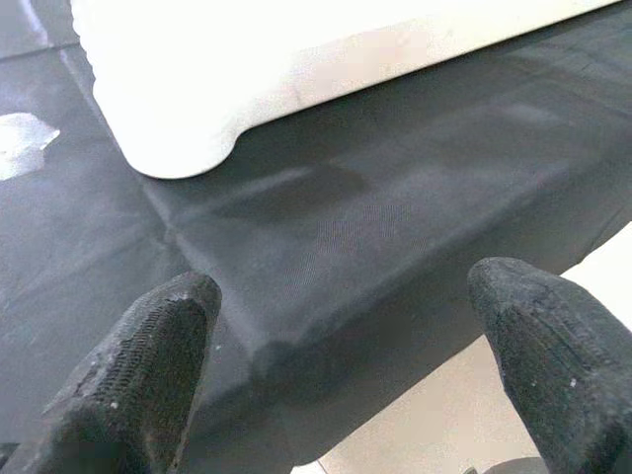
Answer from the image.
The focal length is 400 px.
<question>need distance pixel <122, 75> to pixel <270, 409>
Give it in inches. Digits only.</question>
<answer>5.7</answer>
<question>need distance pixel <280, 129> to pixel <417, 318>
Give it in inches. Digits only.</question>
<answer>5.2</answer>
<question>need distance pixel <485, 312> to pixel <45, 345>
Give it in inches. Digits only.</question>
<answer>6.0</answer>
